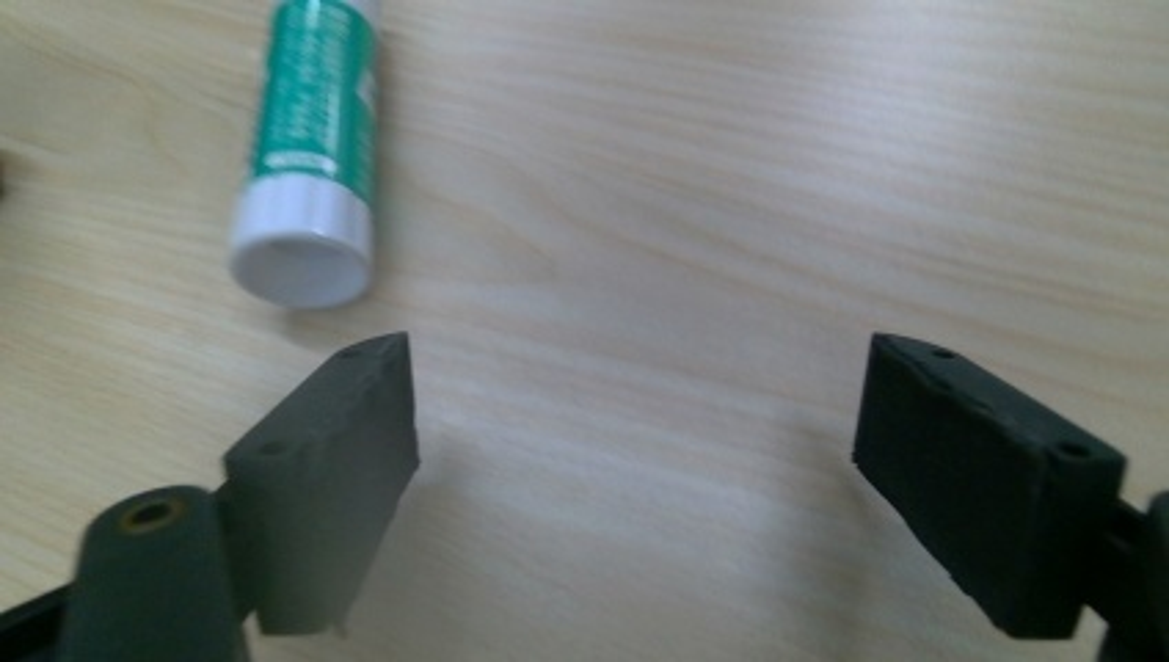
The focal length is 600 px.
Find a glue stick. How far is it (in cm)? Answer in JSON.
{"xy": [301, 233], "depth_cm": 10.6}
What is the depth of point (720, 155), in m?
0.146
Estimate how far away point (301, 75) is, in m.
0.123
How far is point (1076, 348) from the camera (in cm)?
12.1
